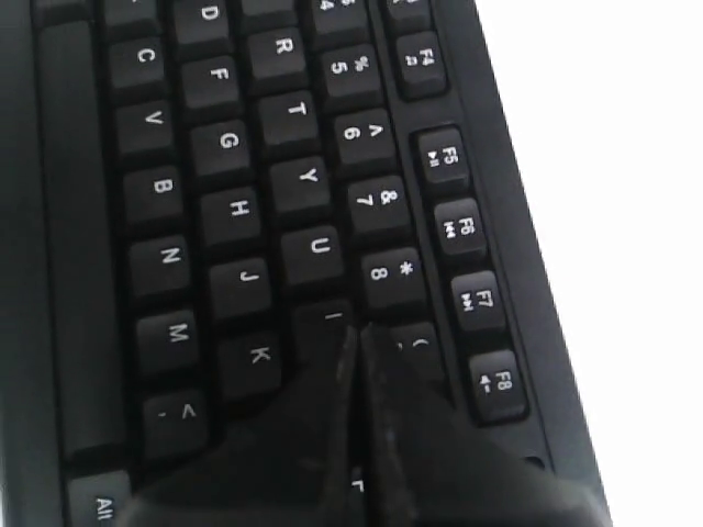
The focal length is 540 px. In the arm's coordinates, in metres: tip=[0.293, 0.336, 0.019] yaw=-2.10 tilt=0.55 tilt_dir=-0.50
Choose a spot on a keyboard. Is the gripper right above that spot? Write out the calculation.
Keyboard: pixel (271, 178)
Spot straight below the gripper: (356, 390)
Gap right in the image: about -0.023 m
Gap up in the image: about 0.053 m
Image right, in the arm's axes = (cos(yaw), sin(yaw)) = (cos(-2.10), sin(-2.10)) = (-0.505, -0.863)
Image up, in the arm's axes = (-sin(yaw), cos(yaw)) = (0.863, -0.505)
Move = gap right * image right + gap up * image up = -0.023 * (-0.505, -0.863) + 0.053 * (0.863, -0.505) = (0.057, -0.007) m
New position = tip + move = (0.293, 0.336) + (0.057, -0.007) = (0.350, 0.329) m
Distance to move = sqrt(0.057^2 + (-0.007)^2) = 0.057 m
Lined up (within 0.02 m)? 0.057 >= 0.02, so no
